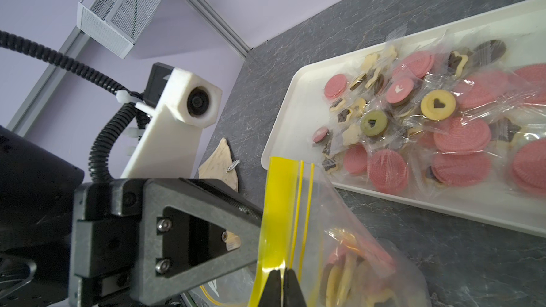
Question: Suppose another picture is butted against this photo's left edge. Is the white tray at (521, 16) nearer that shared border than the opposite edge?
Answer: No

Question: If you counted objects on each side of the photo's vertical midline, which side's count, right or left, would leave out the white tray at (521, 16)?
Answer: Left

